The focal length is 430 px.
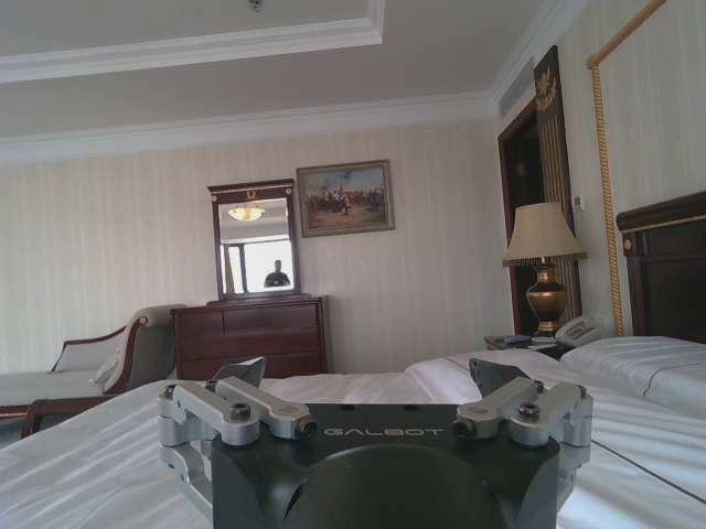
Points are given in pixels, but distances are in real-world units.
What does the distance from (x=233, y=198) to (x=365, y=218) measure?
114.9 centimetres

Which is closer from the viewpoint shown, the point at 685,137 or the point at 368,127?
the point at 685,137

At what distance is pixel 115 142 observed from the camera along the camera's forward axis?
3799 millimetres

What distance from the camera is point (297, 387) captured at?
60.36 inches

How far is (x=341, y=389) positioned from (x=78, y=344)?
10.410ft

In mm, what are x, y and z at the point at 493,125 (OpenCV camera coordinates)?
(1242, -1223, 3680)

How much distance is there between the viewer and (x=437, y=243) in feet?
12.053

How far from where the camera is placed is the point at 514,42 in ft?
9.499

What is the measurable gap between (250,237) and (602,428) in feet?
10.722

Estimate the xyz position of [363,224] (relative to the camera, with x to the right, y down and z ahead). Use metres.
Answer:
(0.130, -0.372, 3.696)

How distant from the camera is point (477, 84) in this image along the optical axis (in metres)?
3.485

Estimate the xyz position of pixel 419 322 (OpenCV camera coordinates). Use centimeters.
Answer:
(60.4, 46.2, 365.7)

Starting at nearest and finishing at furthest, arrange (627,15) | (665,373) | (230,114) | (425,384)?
(665,373) < (425,384) < (627,15) < (230,114)

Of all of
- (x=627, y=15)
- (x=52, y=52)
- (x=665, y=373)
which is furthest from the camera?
(x=52, y=52)

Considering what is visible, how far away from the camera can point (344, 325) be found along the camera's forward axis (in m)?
3.682

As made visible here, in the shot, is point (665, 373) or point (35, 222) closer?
point (665, 373)

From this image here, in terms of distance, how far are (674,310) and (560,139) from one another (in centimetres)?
125.2

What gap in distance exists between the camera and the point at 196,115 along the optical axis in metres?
3.628

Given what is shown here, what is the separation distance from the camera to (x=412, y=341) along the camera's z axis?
365.5 cm

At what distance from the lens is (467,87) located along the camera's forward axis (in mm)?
3539

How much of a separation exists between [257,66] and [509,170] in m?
2.083

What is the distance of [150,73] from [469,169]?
8.316ft
